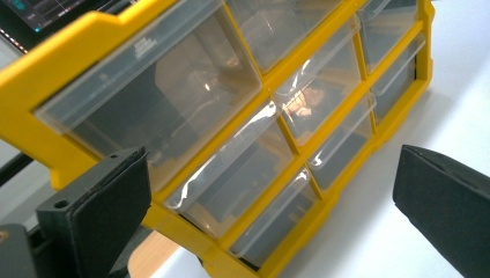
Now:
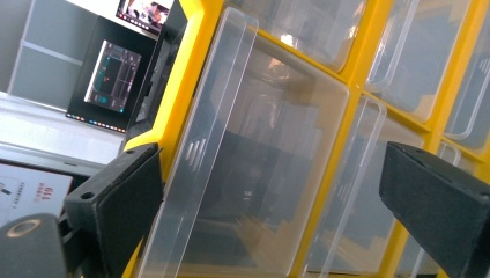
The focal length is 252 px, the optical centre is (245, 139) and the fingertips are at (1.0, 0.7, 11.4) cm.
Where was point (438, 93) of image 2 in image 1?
[315, 132]
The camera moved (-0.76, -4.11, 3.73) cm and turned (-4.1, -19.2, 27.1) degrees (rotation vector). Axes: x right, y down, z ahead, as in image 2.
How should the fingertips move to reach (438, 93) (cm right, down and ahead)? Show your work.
Same point in image 1: (315, 132)
Lens distortion: small
Corrected for the turn = (315, 132) rotated by (4.1, 19.2, -27.1) degrees = (399, 53)
Shift in y = 53 - 93 = -40 px
Pixels from centre = 53 - 139 = -86 px
Depth = (focal length * move down - pixels from centre * move ahead) / shift = (252 * (-4.11) - (-86) * 3.73) / (-40) = (-1035.72 - (-320.78)) / (-40) = -714.94 / (-40) = 17.9 cm
Right of the camera ≈ 13.9 cm
Down from the camera ≈ -3.3 cm
Offset = (right, down, depth) - fingertips = (13.9, -3.3, 17.9) - (1.0, 0.7, 11.4) = (12.9, -4.0, 6.5) cm
Is that point where the fingertips would close? no
